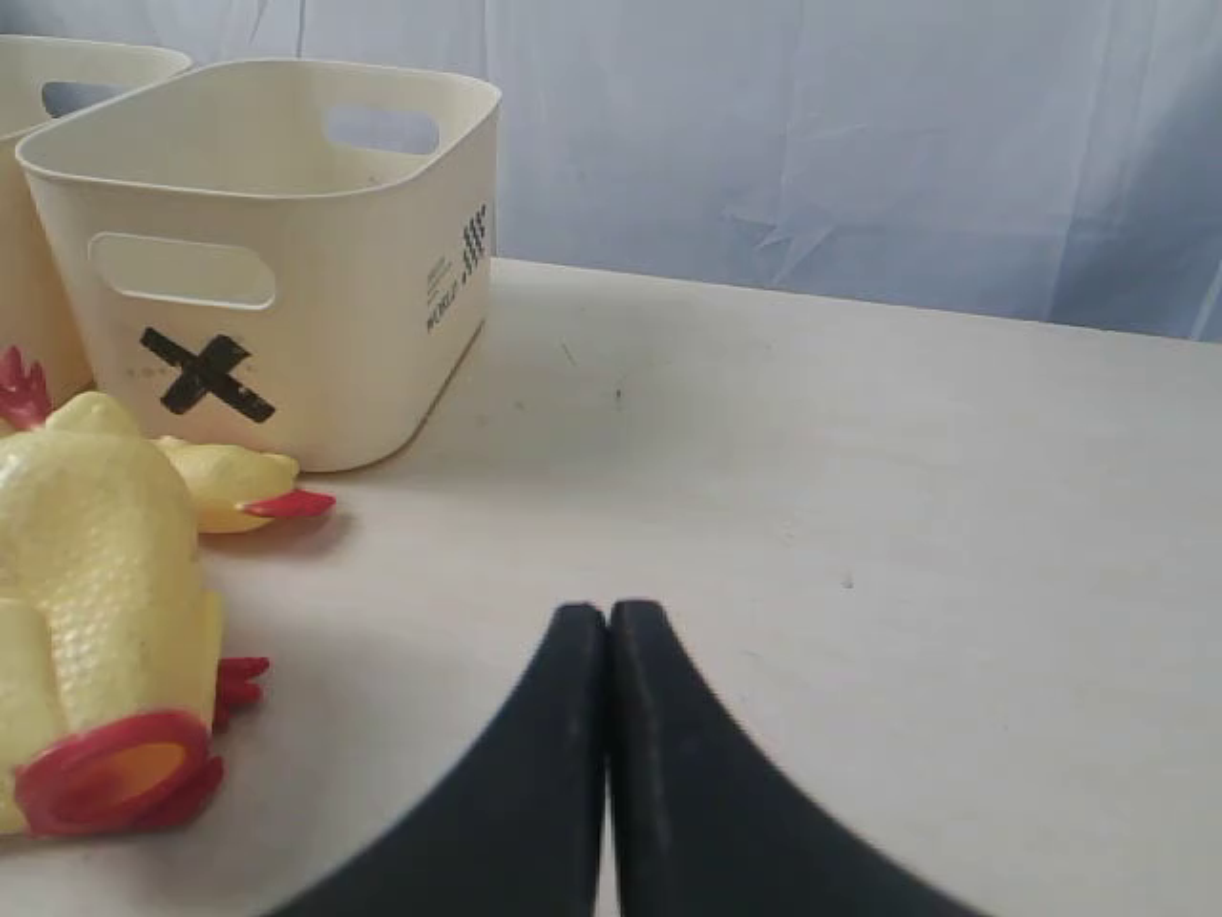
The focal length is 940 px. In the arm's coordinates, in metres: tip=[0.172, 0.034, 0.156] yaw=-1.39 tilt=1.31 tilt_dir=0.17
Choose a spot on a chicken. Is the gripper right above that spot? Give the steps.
Chicken: pixel (94, 593)
Going straight down, the gripper lands: below the image
Offset right in the image ≈ -0.141 m
Offset up in the image ≈ 0.116 m
Image right, in the arm's axes = (cos(yaw), sin(yaw)) = (cos(-1.39), sin(-1.39)) = (0.180, -0.984)
Image up, in the arm's axes = (-sin(yaw), cos(yaw)) = (0.984, 0.180)
Move = offset right × image right + offset up × image up = -0.141 × (0.180, -0.984) + 0.116 × (0.984, 0.180) = (0.089, 0.160) m
Goal = tip + move = (0.172, 0.034) + (0.089, 0.160) = (0.261, 0.194) m
Distance to move = √(0.089² + 0.160²) = 0.183 m
Lined up (within 0.02 m)? 0.183 ≥ 0.02, so no
